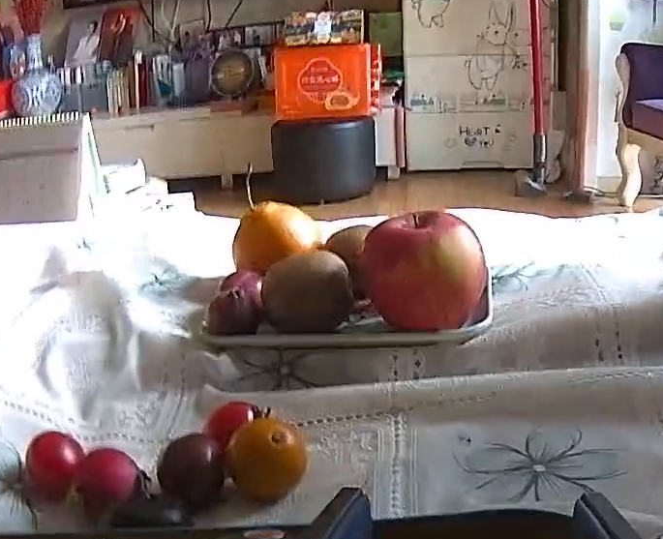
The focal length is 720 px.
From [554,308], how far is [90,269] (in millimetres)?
377

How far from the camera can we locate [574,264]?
1.683 feet

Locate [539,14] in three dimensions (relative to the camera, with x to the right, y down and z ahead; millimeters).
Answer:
(751, -980, 2548)

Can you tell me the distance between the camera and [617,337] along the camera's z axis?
408mm

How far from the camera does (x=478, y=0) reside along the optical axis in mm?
2835

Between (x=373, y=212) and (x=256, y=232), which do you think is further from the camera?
(x=373, y=212)

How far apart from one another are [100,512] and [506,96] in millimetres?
2838

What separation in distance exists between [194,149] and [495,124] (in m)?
1.284

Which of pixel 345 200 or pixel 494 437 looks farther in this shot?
pixel 345 200

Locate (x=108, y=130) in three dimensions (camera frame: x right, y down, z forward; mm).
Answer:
(-1014, -625, 3112)

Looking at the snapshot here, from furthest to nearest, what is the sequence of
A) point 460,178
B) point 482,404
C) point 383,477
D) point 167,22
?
point 167,22, point 460,178, point 482,404, point 383,477

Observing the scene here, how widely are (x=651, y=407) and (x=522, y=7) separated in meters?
2.784

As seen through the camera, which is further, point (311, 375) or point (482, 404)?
point (311, 375)

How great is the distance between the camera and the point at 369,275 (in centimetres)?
43.9

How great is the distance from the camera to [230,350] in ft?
1.499

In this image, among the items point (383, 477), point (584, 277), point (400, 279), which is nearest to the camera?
point (383, 477)

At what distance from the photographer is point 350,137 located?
8.670 ft

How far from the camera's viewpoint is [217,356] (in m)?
0.448

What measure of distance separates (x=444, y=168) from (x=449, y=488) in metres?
2.813

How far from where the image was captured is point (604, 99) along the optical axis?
2.481m

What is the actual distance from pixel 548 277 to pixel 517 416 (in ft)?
0.546

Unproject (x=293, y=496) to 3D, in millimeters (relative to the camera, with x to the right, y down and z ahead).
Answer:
(-20, 106, 330)

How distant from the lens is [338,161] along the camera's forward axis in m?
2.643
